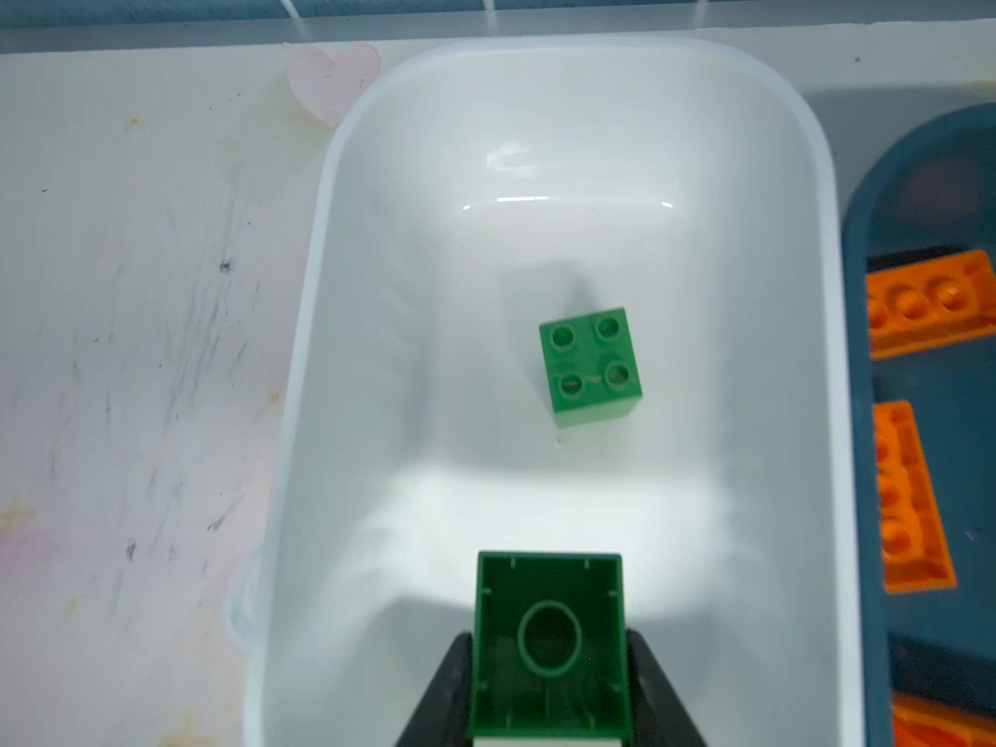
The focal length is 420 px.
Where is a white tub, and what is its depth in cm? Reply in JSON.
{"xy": [546, 180], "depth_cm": 18.9}
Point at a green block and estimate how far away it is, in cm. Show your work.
Pixel: (550, 636)
Opposite edges: (473, 645), (626, 646)
Size in the image = sqrt((626 - 473)^2 + (646 - 645)^2) = 153 px
True size: about 3.0 cm
Distance from the camera = focal length * true size / size in the image = 420 * 3.0 / 153 = 8.2 cm
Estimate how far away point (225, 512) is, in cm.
19.7
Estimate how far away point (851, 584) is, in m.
0.108
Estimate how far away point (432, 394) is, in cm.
19.3
